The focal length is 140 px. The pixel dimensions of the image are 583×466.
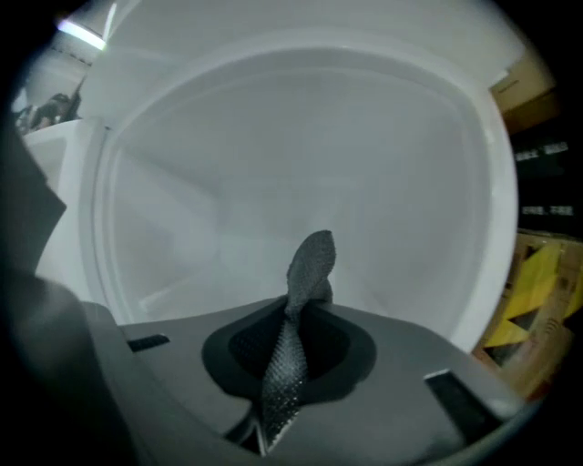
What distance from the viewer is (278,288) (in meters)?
0.21

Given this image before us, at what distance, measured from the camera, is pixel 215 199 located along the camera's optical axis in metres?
0.19

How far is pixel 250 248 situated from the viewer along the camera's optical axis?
0.20 meters

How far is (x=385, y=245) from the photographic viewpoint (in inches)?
7.57

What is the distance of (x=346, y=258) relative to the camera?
200 mm

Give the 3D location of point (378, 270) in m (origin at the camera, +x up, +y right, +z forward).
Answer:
(-0.064, 0.138, 0.197)

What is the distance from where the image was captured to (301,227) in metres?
0.20

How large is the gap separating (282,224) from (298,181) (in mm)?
65

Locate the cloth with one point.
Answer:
(308, 265)

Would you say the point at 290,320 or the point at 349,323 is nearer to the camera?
the point at 349,323

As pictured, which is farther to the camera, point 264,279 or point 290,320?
point 264,279

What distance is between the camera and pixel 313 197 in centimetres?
19.1

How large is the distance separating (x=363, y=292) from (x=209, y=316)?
219 millimetres

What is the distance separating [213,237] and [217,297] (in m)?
0.11

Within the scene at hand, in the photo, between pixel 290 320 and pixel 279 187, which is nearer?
pixel 290 320

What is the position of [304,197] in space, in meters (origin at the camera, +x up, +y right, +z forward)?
(0.048, 0.017, 0.192)

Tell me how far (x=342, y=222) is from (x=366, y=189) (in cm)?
6.0

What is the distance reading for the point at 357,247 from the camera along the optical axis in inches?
7.75
